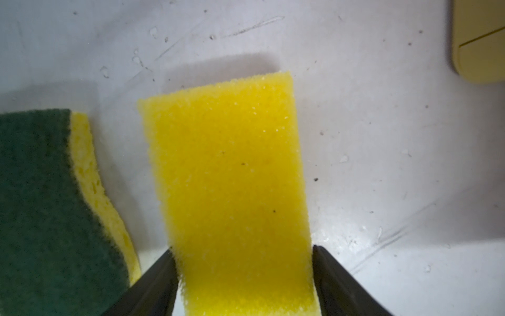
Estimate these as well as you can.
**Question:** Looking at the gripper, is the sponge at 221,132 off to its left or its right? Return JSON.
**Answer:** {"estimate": "left"}

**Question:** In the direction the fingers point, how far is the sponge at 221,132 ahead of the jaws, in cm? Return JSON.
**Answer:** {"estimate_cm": 1.3}

